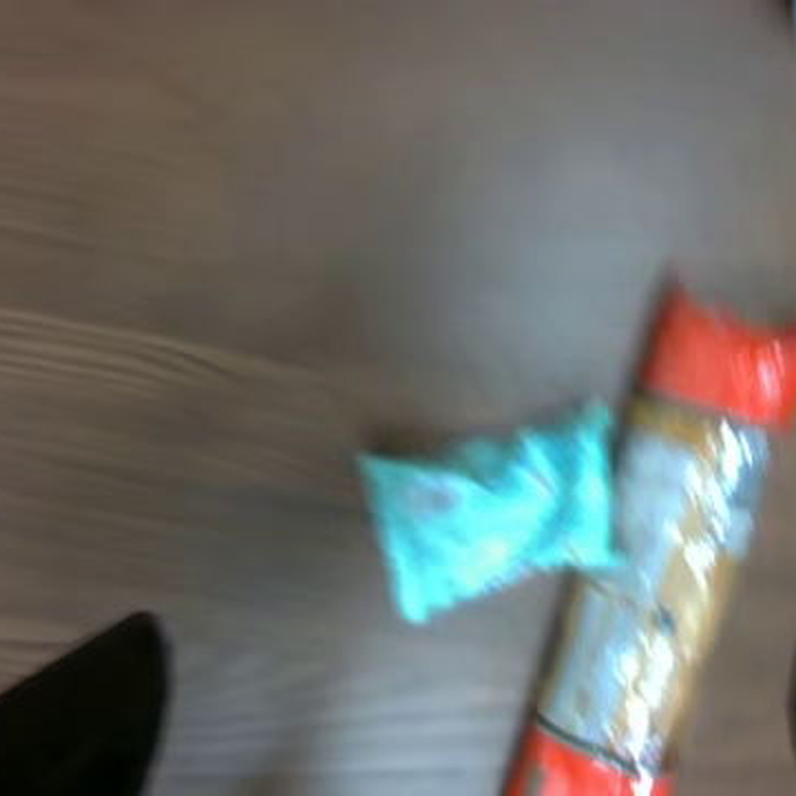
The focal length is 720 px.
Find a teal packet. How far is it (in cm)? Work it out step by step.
Location: (489, 511)
Opposite edges: (379, 542), (612, 488)
Size in the image = √((612 − 379)² + (542 − 488)²) = 239 px
Real size ≈ 11.6 cm
Depth = focal length × real size ÷ size in the image = 720 × 11.6 ÷ 239 = 34.9 cm
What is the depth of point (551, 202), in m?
0.362
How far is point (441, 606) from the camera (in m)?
0.386
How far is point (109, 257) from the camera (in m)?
0.352
